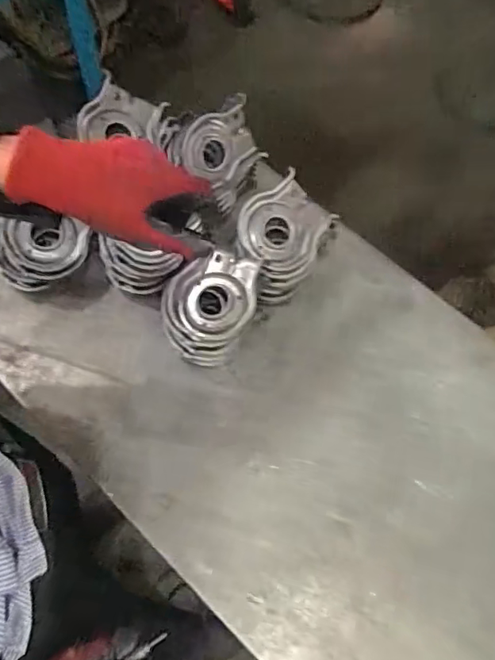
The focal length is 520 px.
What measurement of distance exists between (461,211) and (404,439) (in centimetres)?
132.9

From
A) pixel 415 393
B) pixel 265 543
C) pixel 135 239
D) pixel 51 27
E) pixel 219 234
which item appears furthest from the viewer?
pixel 51 27

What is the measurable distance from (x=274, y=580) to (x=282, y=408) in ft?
0.658

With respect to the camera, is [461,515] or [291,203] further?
[291,203]

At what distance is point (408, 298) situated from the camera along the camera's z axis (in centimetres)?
73.6

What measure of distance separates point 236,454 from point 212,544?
0.108 m

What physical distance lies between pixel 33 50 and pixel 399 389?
5.801ft

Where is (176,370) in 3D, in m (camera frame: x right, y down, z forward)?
(-0.094, 0.054, 0.687)

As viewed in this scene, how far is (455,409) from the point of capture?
674mm

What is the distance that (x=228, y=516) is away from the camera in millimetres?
607

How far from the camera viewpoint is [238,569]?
0.592 m

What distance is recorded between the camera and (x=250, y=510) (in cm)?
61.4

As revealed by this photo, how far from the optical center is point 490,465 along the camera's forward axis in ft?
2.127

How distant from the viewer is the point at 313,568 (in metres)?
0.597

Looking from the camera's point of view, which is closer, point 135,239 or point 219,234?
point 135,239

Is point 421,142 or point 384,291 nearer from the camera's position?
point 384,291

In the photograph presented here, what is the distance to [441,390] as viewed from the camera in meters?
0.684

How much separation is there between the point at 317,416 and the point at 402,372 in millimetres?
131

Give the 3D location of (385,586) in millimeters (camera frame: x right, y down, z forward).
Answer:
(157, 293, 595)

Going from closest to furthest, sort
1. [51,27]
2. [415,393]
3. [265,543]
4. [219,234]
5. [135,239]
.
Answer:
1. [135,239]
2. [265,543]
3. [415,393]
4. [219,234]
5. [51,27]

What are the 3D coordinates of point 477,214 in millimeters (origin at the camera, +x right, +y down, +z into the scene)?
(764, -383, 1728)

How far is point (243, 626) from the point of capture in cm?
57.2

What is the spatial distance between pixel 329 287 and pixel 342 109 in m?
1.537
